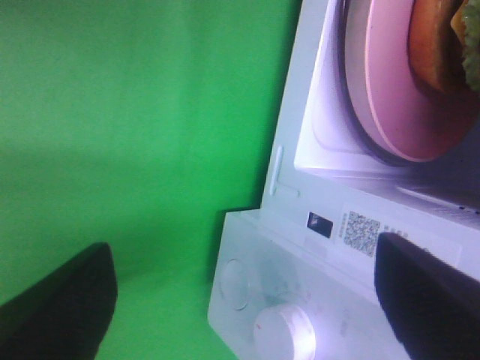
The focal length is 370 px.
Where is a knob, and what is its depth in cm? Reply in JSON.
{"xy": [284, 330], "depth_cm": 21.5}
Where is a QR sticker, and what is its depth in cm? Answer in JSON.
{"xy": [364, 233], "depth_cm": 19.7}
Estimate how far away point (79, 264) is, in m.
0.10
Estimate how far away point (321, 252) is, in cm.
21.5
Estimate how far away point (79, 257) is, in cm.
9.7
